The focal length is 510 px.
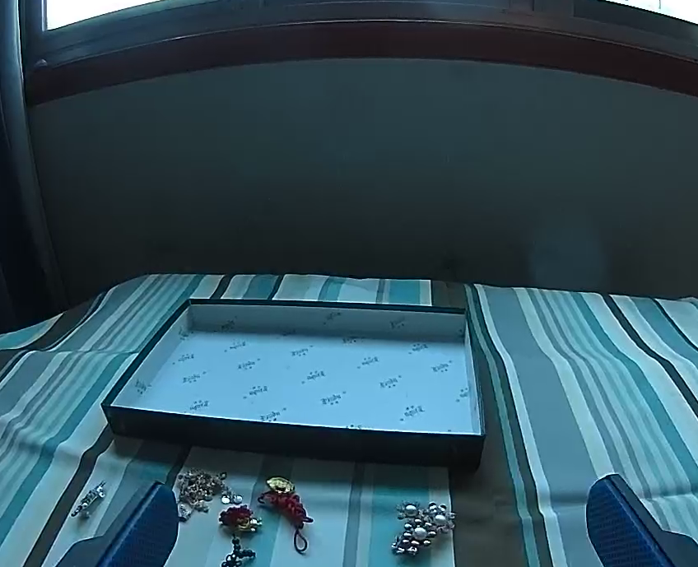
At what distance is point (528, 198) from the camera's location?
35.55 inches

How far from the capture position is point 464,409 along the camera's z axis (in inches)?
17.34

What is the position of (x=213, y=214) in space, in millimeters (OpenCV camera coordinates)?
(-269, -141, 976)

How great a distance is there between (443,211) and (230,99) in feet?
1.479

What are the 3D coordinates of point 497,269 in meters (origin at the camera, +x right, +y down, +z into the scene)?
(0.292, -0.031, 0.968)

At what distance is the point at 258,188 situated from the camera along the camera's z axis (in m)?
0.948

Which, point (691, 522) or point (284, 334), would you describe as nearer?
point (691, 522)

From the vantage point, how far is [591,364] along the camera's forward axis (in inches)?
19.73

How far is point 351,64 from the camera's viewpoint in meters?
0.835

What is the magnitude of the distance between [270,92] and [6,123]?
55.1 centimetres

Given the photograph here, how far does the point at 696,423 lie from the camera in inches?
15.56

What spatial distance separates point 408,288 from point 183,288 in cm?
33.8

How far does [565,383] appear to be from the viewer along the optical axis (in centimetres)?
47.3

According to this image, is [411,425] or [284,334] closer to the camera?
[411,425]

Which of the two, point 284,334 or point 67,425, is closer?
point 67,425

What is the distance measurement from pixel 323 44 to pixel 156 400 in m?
0.658

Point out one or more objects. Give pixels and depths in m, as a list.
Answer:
- shallow empty tray [294,432]: 0.380 m
- pearl brooch [423,527]: 0.308 m

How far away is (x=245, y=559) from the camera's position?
11.84 inches
